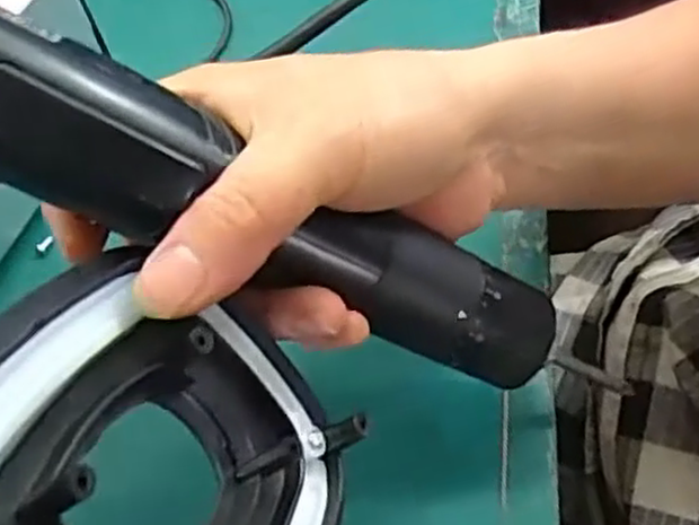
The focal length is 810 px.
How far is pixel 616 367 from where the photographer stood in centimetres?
41.5

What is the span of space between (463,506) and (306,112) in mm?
151

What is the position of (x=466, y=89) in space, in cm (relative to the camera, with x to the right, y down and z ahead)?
(3.3, -4.9, 22.2)

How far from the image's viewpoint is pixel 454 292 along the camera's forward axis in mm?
236

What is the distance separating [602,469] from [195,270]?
0.988ft

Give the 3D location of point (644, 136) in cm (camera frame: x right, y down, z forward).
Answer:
(10.0, -4.3, 26.4)

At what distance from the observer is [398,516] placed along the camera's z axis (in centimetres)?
28.4

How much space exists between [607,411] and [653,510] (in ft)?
0.176

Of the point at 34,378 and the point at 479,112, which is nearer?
the point at 34,378

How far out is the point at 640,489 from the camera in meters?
0.387

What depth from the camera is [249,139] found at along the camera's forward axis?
211 millimetres

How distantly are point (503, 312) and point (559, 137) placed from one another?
5.9 centimetres

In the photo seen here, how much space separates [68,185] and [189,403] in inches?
2.38

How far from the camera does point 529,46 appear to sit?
257mm

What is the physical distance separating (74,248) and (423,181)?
9.4 centimetres

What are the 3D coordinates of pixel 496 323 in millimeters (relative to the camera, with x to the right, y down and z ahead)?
(44, 17, 238)

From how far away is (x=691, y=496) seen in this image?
0.372 meters

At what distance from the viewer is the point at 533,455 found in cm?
28.2

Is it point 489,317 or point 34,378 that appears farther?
point 489,317

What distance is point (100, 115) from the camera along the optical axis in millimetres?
191
